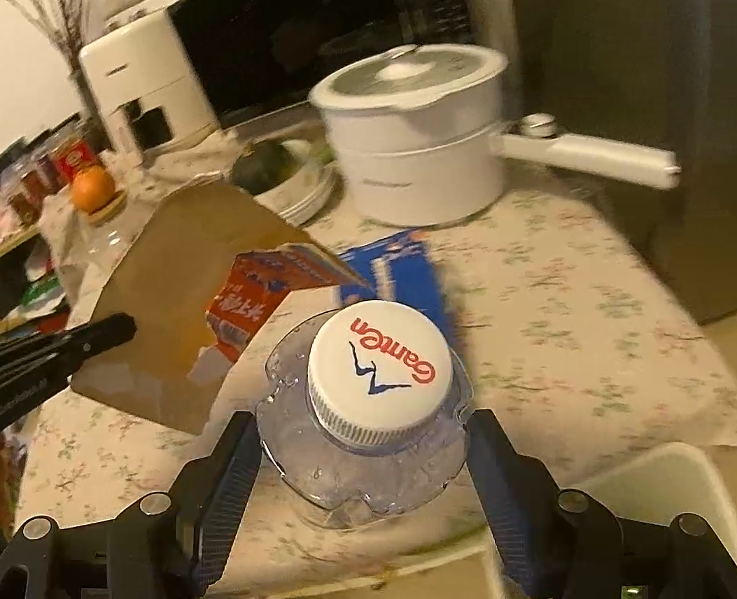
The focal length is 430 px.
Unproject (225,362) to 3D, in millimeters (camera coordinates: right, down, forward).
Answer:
(-103, 45, 298)

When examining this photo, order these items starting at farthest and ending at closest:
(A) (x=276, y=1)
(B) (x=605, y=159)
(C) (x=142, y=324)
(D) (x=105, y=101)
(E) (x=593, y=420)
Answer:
1. (D) (x=105, y=101)
2. (A) (x=276, y=1)
3. (B) (x=605, y=159)
4. (E) (x=593, y=420)
5. (C) (x=142, y=324)

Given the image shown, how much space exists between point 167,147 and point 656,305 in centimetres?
81.7

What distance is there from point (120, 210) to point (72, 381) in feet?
1.527

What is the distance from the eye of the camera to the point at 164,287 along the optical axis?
250 mm

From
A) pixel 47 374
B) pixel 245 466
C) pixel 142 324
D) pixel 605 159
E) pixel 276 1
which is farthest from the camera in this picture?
pixel 276 1

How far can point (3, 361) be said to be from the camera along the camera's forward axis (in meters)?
0.191

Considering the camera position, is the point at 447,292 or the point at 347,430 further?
the point at 447,292

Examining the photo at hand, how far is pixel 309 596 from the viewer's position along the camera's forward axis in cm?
32.1

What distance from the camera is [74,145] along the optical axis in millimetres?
730

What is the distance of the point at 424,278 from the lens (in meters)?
0.371

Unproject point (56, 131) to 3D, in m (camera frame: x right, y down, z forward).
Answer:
(-0.731, -0.399, 0.762)

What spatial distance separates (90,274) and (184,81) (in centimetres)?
40.2

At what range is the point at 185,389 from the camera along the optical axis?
0.927 ft

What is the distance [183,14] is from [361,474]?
26.54 inches

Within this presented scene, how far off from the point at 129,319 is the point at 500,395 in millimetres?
287

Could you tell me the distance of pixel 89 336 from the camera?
0.214 metres

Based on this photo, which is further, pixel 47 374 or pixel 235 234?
pixel 235 234

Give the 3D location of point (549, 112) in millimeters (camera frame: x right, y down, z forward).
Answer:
(383, -399, 799)

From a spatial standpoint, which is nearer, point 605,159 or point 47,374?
point 47,374

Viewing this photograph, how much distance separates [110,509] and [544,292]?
1.623ft

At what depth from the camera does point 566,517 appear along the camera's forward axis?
0.228 ft

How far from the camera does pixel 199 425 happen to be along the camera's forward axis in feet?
0.982
